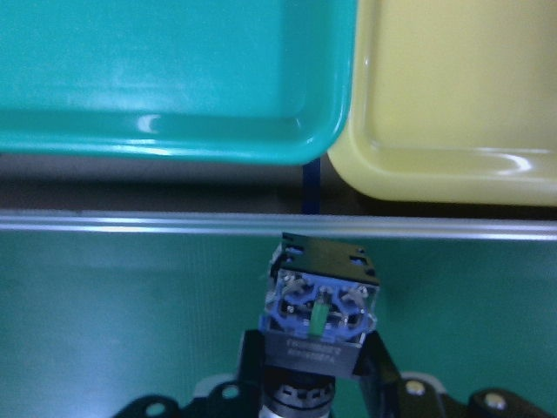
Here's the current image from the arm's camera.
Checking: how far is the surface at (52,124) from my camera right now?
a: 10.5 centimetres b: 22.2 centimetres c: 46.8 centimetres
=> b
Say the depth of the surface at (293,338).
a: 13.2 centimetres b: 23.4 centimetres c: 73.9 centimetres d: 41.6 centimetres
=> a
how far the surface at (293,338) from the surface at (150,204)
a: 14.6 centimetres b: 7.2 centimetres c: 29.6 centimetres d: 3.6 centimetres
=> a
